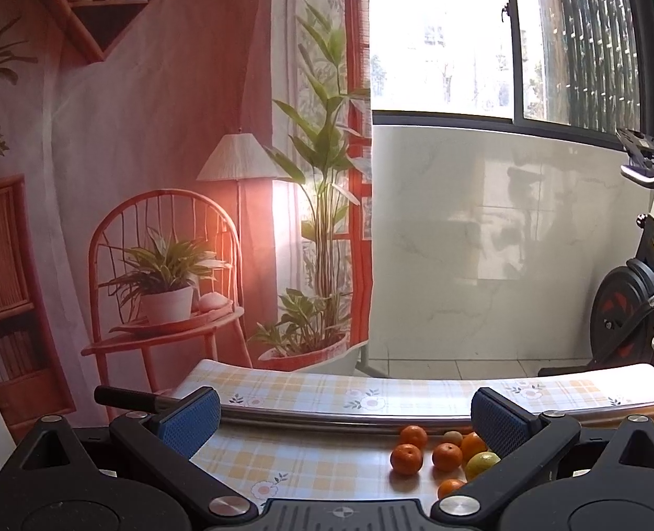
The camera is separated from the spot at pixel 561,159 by 133.6 centimetres.
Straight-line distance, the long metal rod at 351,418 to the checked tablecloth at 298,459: 9.1 centimetres.
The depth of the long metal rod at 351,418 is 48.9 centimetres.
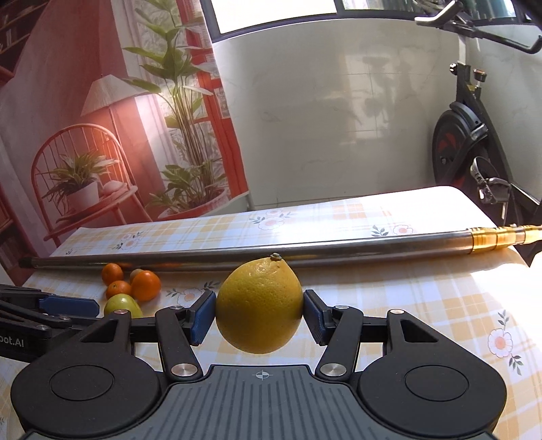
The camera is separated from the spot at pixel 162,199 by 101.1 centimetres.
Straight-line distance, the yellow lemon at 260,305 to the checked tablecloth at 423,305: 16.8 centimetres.
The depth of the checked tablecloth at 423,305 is 19.0 centimetres.
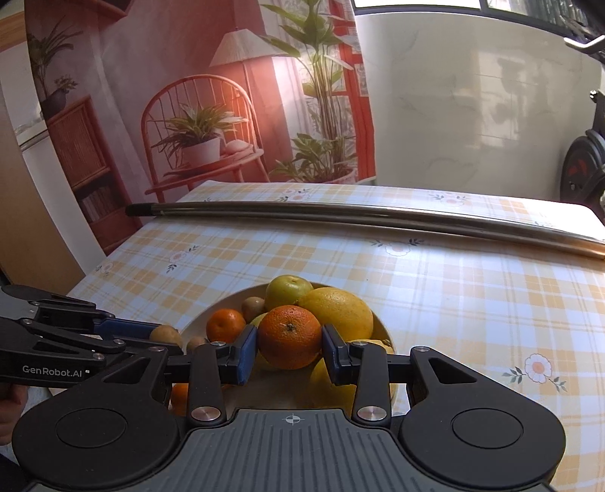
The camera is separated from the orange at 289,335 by 13.2 centimetres.
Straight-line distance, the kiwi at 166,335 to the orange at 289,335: 10.3 centimetres.
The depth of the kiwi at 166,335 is 18.2 centimetres.
